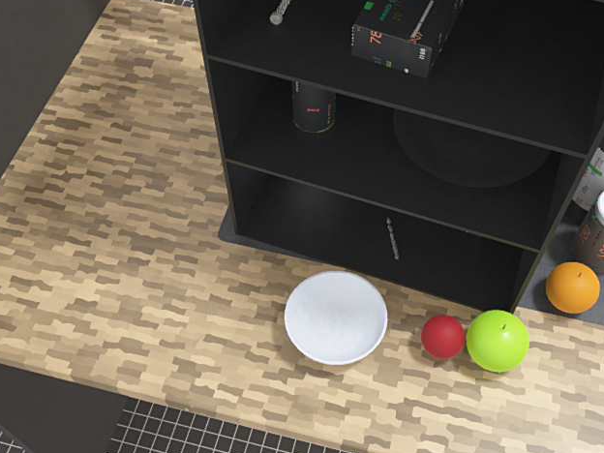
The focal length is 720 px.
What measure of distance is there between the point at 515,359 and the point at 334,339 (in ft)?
0.754

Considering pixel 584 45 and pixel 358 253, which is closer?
pixel 584 45

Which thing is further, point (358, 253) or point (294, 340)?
point (358, 253)

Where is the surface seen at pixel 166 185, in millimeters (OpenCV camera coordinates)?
(-205, -62, 1097)

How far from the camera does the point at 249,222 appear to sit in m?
1.050

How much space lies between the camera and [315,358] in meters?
0.899

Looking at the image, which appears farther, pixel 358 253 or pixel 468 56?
pixel 358 253

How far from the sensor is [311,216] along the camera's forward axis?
105.4cm

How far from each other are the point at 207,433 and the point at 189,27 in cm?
101.1

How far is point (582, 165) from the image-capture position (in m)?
0.683

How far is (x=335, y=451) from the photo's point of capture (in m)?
1.774

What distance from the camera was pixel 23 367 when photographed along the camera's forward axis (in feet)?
3.159

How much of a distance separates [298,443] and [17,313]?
0.979m

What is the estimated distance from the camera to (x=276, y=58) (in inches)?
29.38

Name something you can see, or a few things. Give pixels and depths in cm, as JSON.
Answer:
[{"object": "bowl", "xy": [336, 317], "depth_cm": 96.7}, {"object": "bolt", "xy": [281, 10], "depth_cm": 77.3}, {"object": "ball", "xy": [442, 337], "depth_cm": 89.5}]

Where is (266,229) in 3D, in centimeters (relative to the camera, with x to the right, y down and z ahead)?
(-5.1, 0.5, 104.3)

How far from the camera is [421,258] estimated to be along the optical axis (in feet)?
3.317

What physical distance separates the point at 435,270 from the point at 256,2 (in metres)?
0.438
